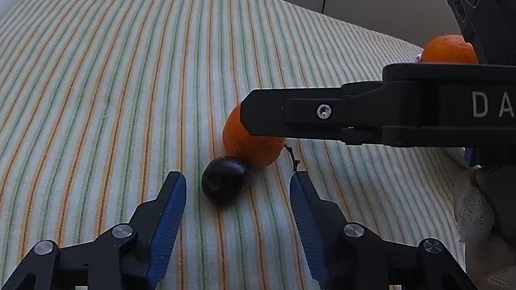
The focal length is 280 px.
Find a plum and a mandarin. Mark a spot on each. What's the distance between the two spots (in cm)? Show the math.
Plum: at (223, 181), depth ≈ 12.0 cm
Mandarin: at (250, 142), depth ≈ 12.9 cm
Gap across the image ≈ 2.0 cm
Depth gap = 12.9 − 12.0 = 0.9 cm
Total distance = √(gap across the image² + depth gap²) = √(2.0² + 0.9²) = 2.2 cm
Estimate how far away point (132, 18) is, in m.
0.204
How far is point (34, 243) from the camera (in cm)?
8.3
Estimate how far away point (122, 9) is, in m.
0.208
